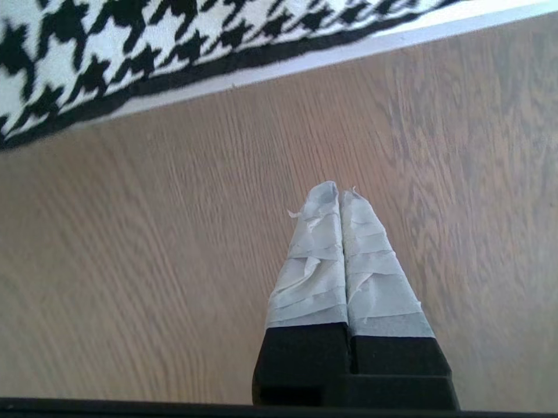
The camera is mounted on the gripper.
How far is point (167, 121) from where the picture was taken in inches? 12.1
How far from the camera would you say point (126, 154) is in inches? 11.8
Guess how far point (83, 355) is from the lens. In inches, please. 12.3
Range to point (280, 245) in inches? 14.8
